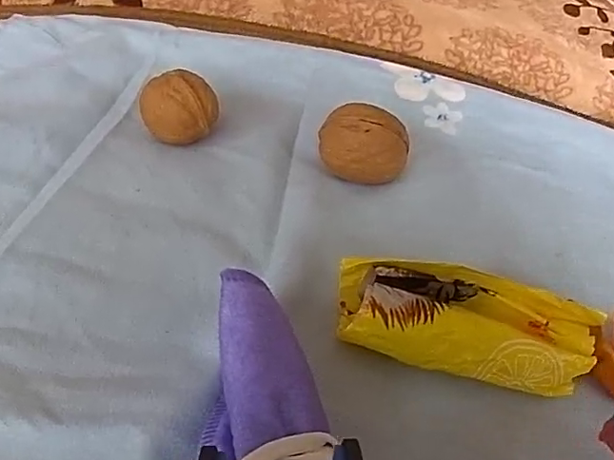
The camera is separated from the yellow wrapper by 7.0 inches.
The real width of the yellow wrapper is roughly 1.4 inches.
